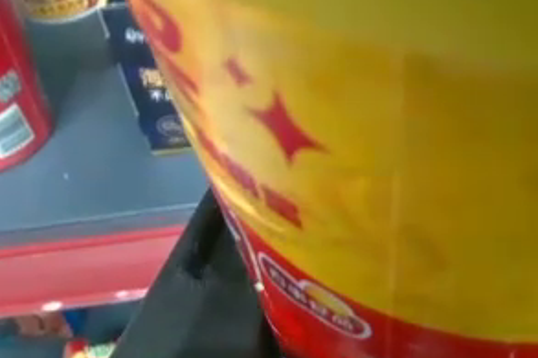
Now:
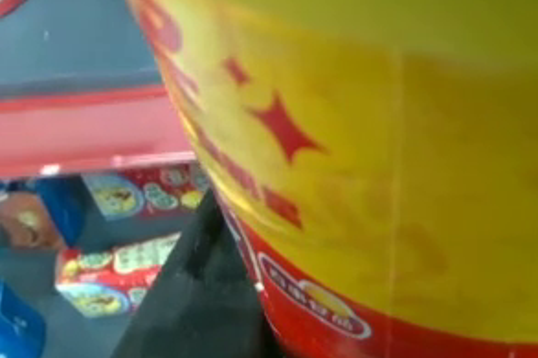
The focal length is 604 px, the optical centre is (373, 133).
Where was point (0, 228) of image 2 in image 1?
[9, 319]
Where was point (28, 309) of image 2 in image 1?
out of view
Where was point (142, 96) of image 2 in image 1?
[152, 233]
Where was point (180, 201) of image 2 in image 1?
hidden
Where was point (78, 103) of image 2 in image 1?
[94, 242]
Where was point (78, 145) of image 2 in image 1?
[94, 279]
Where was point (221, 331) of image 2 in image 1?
on the gripper
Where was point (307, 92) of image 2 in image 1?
on the gripper
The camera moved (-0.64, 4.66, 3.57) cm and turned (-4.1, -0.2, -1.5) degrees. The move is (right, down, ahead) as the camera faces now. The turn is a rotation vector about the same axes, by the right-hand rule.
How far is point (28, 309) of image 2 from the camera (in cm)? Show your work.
Same point in image 1: out of view, so can't triangulate
Depth by eye ~ 59.8 cm
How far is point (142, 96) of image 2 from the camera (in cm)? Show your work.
Same point in image 1: (152, 233)
Lens distortion: small
Without the rotation = (152, 233) rotated by (4.1, 0.2, 1.5) degrees = (154, 183)
Shift in y = 183 - 96 = 87 px
Pixels from centre = 183 - 133 = 50 px
Depth = (focal length * move down - pixels from centre * move ahead) / shift = (604 * 4.66 - 50 * 3.57) / 87 = (2814.64 - 178.5) / 87 = 2636.14 / 87 = 30.3 cm
